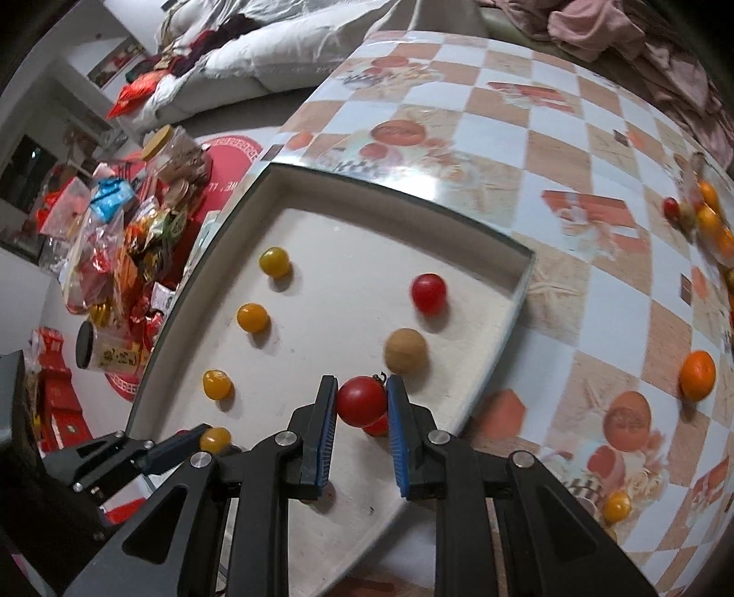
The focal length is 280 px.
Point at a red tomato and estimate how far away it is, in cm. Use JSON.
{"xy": [362, 401], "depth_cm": 10.8}
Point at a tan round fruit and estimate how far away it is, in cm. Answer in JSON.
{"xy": [405, 351], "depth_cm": 14.6}
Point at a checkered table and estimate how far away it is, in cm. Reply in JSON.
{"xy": [573, 193], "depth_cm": 16.2}
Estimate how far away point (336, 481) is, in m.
0.153
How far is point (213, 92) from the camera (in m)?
1.049
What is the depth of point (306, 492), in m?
0.065
